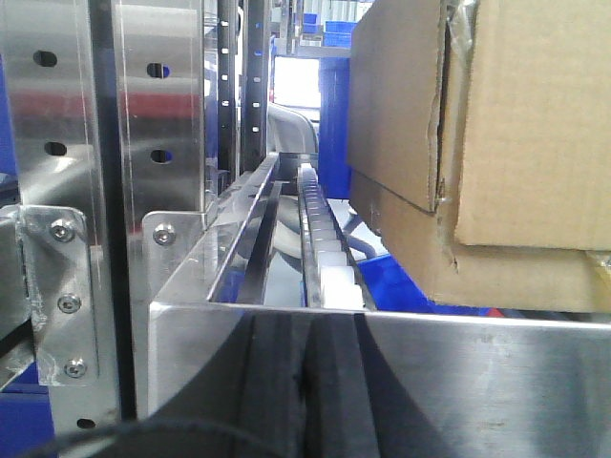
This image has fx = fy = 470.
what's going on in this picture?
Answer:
it's a close view of a metal rack with a row of white rollers running back, brown cardboard on the right and some blue in the background.
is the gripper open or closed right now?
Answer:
i can't tell, since only blurry dark shapes show at the bottom edge.
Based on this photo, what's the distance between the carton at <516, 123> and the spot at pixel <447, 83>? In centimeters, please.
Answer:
~3.9 cm
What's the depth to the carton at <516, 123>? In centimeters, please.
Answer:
Approximately 23.1 cm.
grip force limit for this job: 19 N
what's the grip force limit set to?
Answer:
19 N
